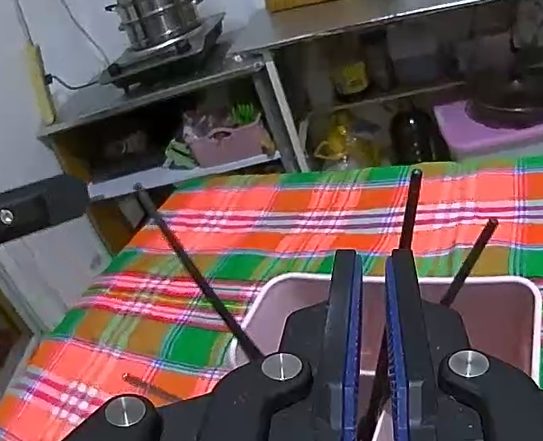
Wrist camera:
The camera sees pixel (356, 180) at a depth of 0.62 m.
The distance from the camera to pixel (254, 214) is 0.63 m.
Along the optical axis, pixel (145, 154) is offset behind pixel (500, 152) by 0.29 m.
